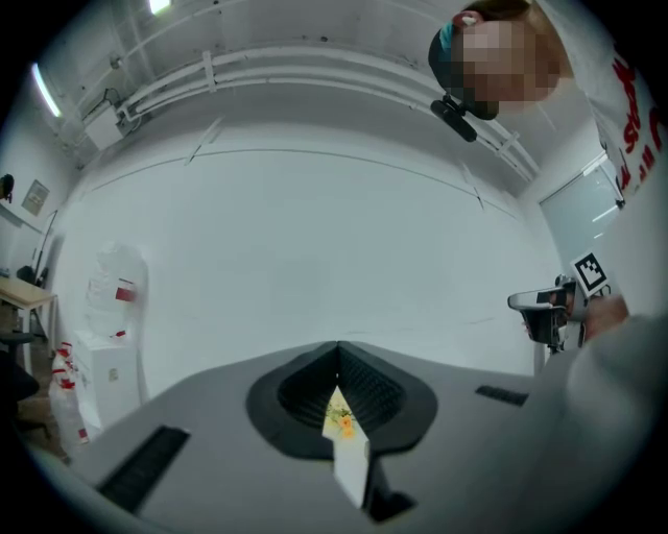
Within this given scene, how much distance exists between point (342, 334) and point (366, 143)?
53.38 inches

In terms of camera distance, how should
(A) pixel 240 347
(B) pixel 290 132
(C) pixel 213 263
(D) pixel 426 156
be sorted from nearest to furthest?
(A) pixel 240 347 → (C) pixel 213 263 → (B) pixel 290 132 → (D) pixel 426 156

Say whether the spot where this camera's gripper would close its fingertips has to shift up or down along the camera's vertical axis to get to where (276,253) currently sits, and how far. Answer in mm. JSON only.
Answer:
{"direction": "up", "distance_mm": 109}

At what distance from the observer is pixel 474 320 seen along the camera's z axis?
27.65 inches

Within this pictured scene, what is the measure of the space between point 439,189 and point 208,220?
1499 millimetres

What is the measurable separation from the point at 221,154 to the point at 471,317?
183.8 centimetres

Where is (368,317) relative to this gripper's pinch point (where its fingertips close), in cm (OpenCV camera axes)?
(13.1, 15.7, 51.7)

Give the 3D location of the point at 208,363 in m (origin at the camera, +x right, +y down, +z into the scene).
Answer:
(-0.498, 0.379, 0.459)

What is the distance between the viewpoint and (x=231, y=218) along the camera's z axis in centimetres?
65.7

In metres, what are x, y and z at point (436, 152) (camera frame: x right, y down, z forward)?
(1.054, -1.192, 1.256)

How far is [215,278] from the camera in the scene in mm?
565

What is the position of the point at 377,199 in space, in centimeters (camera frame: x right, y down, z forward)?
(23.6, -38.0, 83.1)

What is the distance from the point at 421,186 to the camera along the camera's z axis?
95.3cm

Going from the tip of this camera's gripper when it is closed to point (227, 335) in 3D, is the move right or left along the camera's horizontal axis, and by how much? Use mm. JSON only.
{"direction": "left", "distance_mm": 426}

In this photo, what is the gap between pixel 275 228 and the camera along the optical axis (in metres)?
0.678

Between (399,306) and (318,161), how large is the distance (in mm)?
936

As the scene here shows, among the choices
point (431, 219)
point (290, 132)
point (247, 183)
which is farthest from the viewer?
point (290, 132)

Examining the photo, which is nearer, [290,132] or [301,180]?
[301,180]

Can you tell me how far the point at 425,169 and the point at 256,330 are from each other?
152.4cm

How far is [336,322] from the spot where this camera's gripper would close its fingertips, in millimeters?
518

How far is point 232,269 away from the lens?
590mm

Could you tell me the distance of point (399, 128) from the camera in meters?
1.267

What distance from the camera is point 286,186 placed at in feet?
2.499

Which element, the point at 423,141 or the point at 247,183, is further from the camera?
the point at 423,141

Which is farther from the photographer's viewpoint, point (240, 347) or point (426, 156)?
point (426, 156)

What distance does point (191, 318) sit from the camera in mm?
496

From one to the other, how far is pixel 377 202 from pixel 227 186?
839 mm
